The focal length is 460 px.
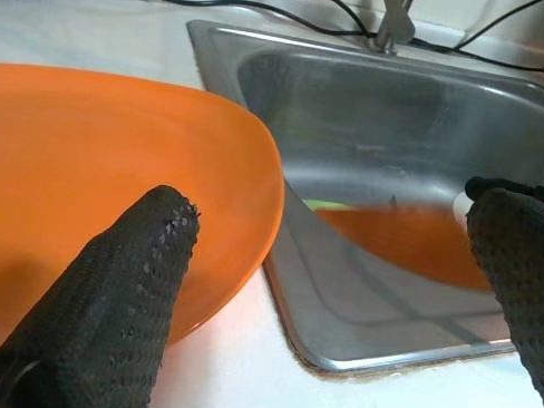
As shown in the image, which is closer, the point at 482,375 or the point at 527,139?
the point at 482,375

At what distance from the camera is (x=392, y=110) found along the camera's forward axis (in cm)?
58.6

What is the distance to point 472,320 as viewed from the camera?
0.738 ft

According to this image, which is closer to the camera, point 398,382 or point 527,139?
point 398,382

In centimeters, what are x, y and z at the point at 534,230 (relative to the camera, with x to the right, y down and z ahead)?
(4.8, 0.5, 7.8)

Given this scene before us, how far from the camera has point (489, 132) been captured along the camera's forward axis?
24.39 inches

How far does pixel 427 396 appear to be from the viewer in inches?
7.47

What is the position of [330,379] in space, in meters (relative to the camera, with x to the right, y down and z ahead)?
(0.024, 0.072, 0.184)

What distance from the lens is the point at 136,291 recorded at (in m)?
0.072

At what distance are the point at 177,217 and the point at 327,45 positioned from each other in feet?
1.584

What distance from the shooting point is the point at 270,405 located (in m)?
0.170

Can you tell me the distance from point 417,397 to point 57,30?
0.391 meters

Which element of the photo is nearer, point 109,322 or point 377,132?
point 109,322

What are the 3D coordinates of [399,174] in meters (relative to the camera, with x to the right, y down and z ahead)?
(0.189, -0.043, 0.646)

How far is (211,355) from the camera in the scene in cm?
17.9

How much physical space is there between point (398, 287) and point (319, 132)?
0.362m

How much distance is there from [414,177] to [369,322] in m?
0.485

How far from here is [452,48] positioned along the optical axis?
0.650 meters

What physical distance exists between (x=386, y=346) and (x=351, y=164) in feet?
1.439

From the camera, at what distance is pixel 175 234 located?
0.292 feet

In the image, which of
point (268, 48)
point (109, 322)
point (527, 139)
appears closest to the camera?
point (109, 322)

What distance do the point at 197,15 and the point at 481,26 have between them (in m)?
0.448

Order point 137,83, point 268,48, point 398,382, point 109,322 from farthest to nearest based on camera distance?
point 268,48 > point 137,83 > point 398,382 > point 109,322
